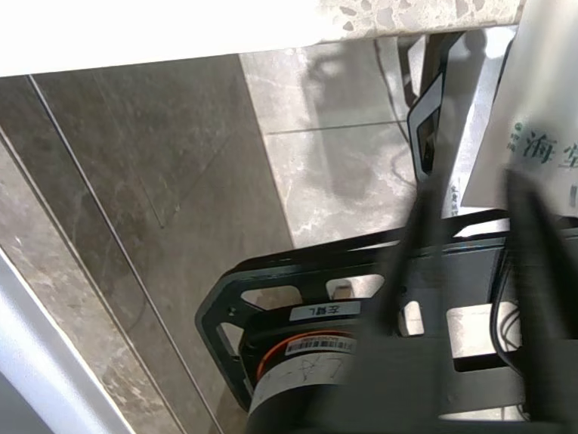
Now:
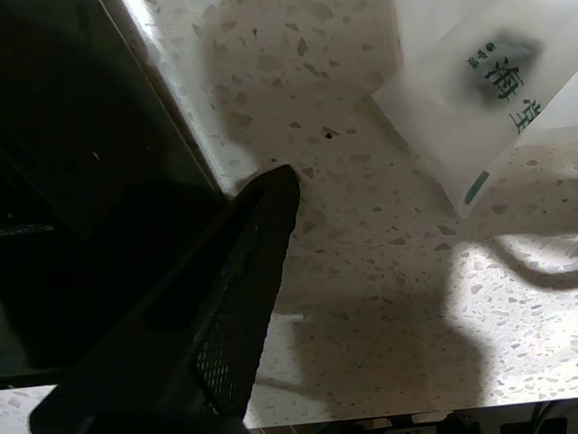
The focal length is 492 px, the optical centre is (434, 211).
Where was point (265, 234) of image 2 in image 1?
on the gripper
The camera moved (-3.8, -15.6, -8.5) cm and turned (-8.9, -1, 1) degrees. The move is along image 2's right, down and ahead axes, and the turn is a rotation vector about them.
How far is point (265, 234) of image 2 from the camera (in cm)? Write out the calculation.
Same point in image 1: it moves with the camera, so can't triangulate
Depth ≈ 10.6 cm
